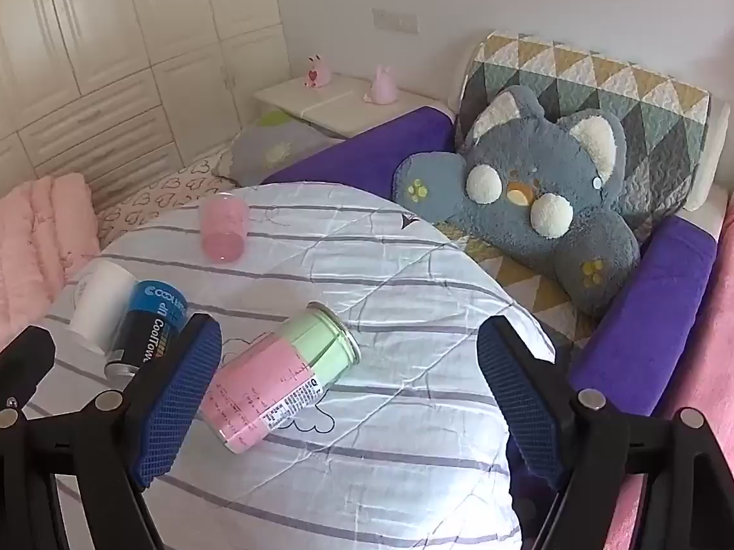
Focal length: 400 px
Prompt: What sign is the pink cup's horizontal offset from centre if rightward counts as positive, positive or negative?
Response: negative

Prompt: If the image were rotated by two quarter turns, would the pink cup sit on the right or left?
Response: right

